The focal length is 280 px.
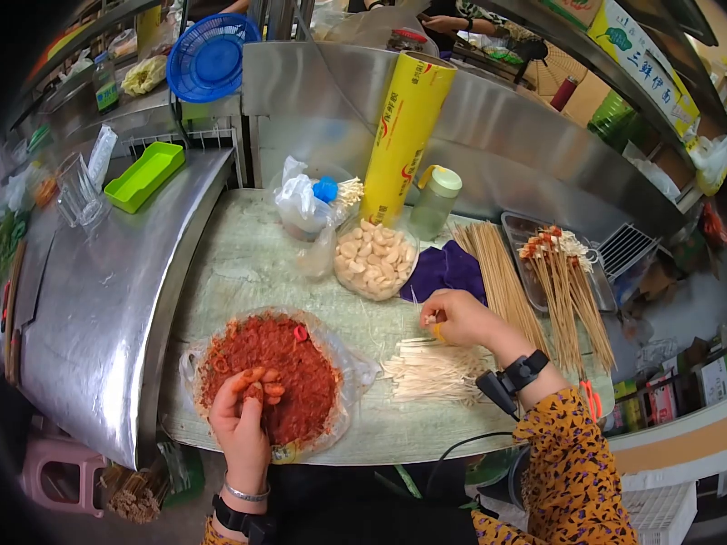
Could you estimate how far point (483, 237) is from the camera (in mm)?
593

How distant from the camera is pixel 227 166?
505 mm

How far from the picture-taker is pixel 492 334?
33.1 centimetres

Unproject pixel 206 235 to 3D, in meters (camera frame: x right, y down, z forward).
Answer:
(-0.327, -0.079, 0.510)

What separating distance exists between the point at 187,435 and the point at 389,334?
38.1 centimetres

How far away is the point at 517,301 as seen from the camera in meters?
0.52

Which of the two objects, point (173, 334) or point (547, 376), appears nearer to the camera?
point (547, 376)

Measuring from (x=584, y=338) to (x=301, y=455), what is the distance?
698 millimetres

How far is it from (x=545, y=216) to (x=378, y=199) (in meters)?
0.56

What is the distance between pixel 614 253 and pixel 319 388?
1.17 meters

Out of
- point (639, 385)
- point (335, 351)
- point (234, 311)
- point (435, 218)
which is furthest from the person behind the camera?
point (639, 385)

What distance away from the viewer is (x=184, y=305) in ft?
1.38

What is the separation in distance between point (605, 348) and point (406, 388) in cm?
48.8

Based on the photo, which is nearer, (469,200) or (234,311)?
(234,311)

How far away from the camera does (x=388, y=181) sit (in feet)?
1.54

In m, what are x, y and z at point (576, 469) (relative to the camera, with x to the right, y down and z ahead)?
(0.225, 0.216, 0.179)

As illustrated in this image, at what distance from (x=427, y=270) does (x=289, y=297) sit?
0.27 m

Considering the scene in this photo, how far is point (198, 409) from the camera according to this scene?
0.29m

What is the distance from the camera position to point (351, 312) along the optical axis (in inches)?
18.76

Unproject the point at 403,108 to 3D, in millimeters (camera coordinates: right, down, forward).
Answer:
(50, -236, 349)

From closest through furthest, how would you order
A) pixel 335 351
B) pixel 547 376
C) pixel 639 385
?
1. pixel 547 376
2. pixel 335 351
3. pixel 639 385

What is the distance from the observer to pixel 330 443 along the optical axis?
11.88 inches

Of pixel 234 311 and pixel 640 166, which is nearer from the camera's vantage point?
pixel 234 311
